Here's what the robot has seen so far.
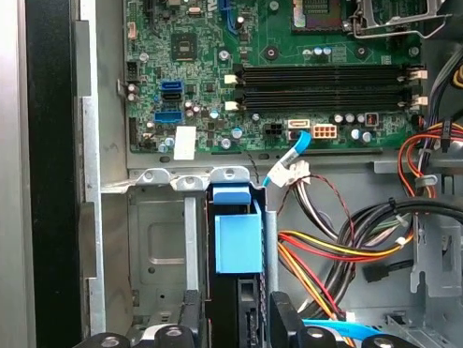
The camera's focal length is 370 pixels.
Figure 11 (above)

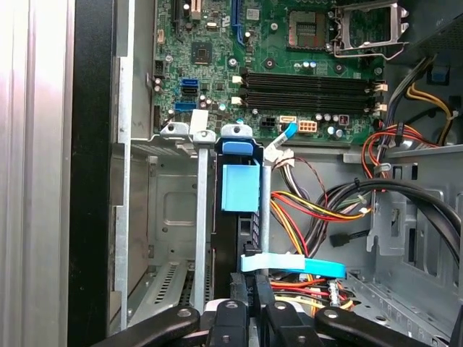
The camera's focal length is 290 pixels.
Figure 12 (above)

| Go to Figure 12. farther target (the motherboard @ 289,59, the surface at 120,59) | the motherboard @ 289,59 |
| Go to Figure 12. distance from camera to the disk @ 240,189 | 6.3 in |
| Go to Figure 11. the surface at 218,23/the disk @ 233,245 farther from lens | the surface at 218,23 |
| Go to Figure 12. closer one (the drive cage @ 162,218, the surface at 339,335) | the surface at 339,335 |
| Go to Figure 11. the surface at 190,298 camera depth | 5.7 in |
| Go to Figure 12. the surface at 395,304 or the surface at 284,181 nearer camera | the surface at 395,304 |
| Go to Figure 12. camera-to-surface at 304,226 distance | 12.5 in |
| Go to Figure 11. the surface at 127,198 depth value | 12.3 in |
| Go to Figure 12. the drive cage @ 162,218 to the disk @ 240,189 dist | 6.9 in |
